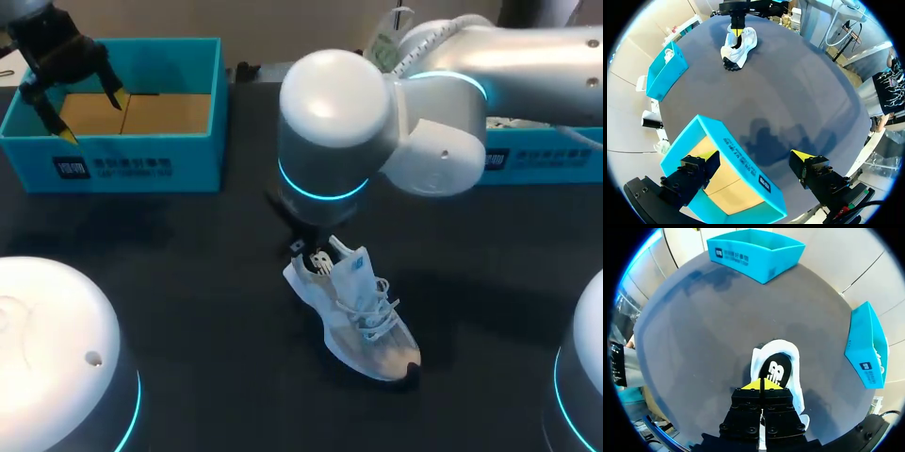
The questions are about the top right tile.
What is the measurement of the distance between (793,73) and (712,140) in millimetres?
382

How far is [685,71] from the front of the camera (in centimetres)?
43.5

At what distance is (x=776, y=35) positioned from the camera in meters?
0.421

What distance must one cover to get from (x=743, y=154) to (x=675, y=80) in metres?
0.567

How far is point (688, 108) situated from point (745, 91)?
0.283 meters

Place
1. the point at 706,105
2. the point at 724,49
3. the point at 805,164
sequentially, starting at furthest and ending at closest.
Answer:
the point at 706,105 > the point at 724,49 > the point at 805,164

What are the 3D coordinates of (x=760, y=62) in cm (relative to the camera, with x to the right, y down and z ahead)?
(2.5, -22.8, 39.1)

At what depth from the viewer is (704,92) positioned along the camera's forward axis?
38.9 centimetres

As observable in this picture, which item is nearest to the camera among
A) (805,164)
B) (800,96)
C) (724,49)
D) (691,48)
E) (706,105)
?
(805,164)

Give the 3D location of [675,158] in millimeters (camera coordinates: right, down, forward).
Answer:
(-326, 181, 274)

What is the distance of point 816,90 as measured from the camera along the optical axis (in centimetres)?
34.7

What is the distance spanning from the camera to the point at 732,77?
0.388 meters

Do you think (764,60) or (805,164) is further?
(764,60)

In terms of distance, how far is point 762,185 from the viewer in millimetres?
215

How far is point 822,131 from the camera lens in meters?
0.315

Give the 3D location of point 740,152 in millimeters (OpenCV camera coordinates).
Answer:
(-46, 118, 288)

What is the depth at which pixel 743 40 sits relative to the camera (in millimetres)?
321

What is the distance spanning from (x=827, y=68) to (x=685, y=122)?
74.3 centimetres

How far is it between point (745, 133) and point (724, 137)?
3.52 inches

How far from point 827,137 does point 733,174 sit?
392 mm

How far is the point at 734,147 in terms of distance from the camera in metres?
0.278

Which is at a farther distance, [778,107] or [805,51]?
[805,51]

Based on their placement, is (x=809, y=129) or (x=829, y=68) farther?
(x=829, y=68)
